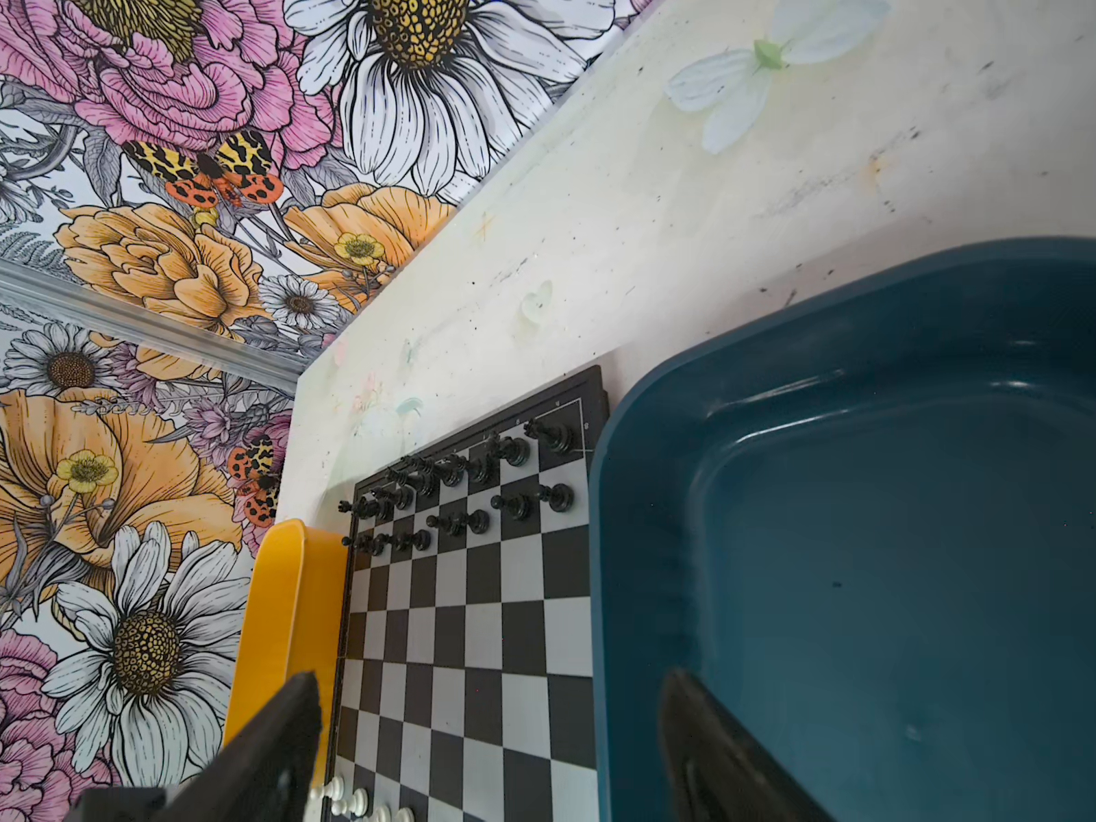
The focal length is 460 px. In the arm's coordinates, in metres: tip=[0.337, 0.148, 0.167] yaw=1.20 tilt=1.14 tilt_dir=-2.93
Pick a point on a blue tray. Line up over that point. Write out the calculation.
Blue tray: at (627, 498)
Where the gripper would land: (773, 667)
Offset right in the image ≈ -0.026 m
Offset up in the image ≈ 0.062 m
Image right, in the arm's axes = (cos(yaw), sin(yaw)) = (cos(1.20), sin(1.20)) = (0.362, 0.932)
Image up, in the arm's axes = (-sin(yaw), cos(yaw)) = (-0.932, 0.362)
Move = offset right × image right + offset up × image up = -0.026 × (0.362, 0.932) + 0.062 × (-0.932, 0.362) = (-0.067, -0.002) m
New position = tip + move = (0.337, 0.148) + (-0.067, -0.002) = (0.270, 0.146) m
Length of the move = √((-0.067)² + (-0.002)²) = 0.067 m
Lined up to begin with (within 0.02 m)? 0.067 ≥ 0.02, so no
